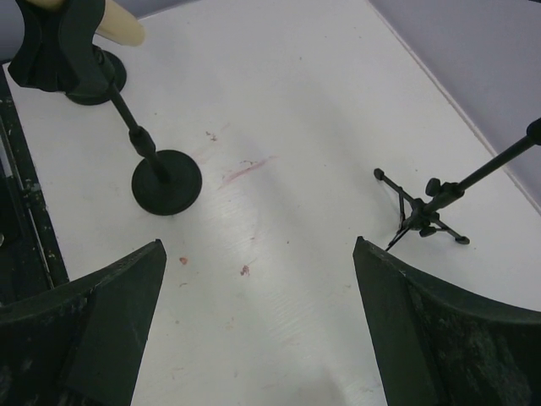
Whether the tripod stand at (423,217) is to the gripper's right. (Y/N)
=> Y.
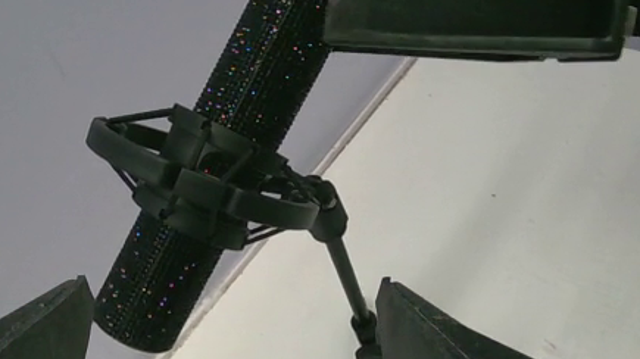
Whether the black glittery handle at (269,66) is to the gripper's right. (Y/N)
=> Y.
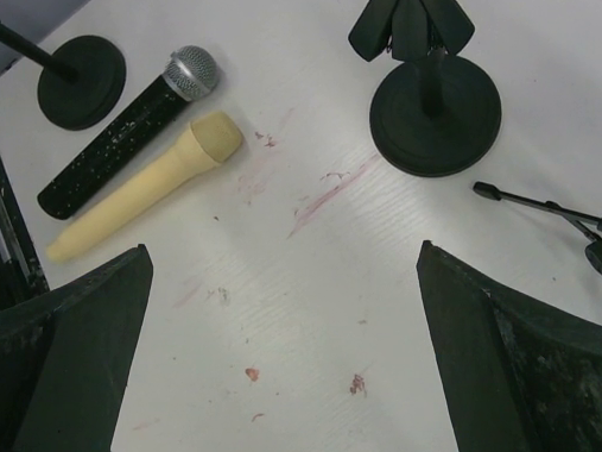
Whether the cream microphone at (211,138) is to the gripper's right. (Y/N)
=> N.
